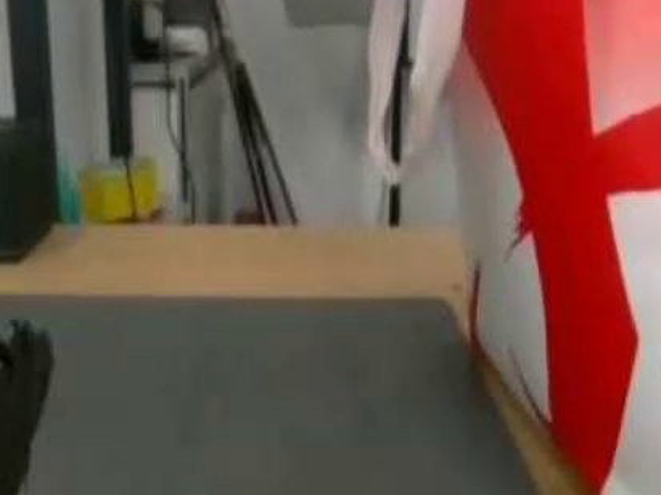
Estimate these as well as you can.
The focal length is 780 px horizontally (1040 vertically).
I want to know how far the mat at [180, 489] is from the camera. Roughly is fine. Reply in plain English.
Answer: Somewhere near 40 cm.
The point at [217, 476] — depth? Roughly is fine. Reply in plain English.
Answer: Maybe 42 cm.
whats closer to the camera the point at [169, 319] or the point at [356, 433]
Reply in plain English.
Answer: The point at [356, 433] is in front.
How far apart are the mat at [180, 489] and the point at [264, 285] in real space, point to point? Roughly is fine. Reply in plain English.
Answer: Just about 30 cm.
